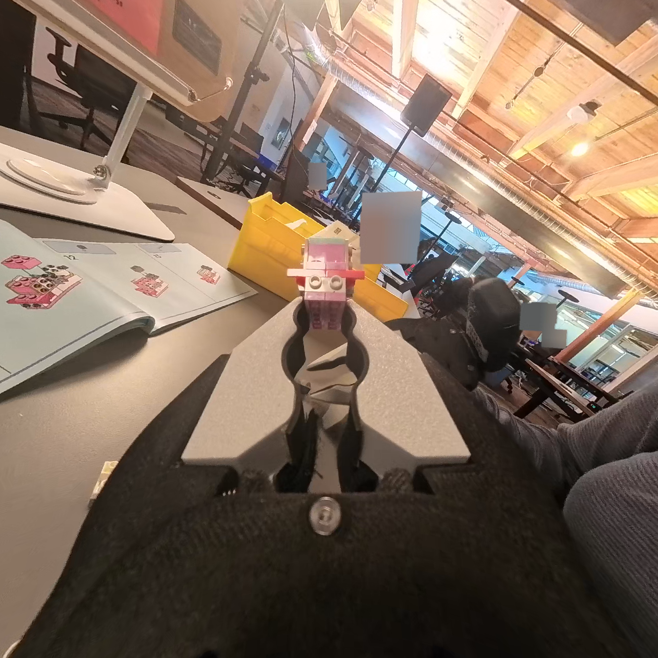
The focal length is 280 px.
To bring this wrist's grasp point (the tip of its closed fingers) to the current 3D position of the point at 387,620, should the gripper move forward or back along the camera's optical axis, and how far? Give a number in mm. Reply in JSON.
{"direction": "back", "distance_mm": 113}

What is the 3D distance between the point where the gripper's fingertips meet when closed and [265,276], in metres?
0.290

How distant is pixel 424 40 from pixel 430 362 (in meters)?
6.069

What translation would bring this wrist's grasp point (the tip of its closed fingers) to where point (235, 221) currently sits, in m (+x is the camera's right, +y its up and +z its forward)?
(-0.215, 0.232, 0.484)

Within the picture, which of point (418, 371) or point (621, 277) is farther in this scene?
point (621, 277)

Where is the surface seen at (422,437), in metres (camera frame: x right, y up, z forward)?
(0.023, -0.027, 0.068)

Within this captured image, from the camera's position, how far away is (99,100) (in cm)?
227.2

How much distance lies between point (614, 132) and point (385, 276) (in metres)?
4.486

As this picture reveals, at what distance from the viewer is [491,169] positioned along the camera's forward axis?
16.248 feet

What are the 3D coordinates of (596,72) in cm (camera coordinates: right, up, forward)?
(288.5, 276.0, 297.4)

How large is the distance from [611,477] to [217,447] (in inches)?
13.90

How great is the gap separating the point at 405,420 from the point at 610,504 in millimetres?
302

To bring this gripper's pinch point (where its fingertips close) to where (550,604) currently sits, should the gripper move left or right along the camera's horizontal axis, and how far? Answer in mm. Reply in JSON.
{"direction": "right", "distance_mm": 32}

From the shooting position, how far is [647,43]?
2.333m

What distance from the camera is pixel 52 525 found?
0.109 meters

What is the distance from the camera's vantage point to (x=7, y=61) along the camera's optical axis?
1754 millimetres

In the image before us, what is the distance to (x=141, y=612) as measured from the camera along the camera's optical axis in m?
0.040

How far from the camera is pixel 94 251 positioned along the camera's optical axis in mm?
260

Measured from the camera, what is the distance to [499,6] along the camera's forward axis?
118.52 inches

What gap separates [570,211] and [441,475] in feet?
22.197

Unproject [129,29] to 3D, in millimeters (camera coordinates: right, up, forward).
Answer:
(-200, 300, 277)

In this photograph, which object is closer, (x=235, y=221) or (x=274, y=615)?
(x=274, y=615)

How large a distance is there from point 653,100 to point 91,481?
3.977 meters

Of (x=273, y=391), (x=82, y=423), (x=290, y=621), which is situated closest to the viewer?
(x=290, y=621)

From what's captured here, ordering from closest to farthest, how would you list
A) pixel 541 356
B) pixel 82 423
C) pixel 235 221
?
pixel 82 423, pixel 235 221, pixel 541 356

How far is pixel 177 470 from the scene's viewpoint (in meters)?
0.061
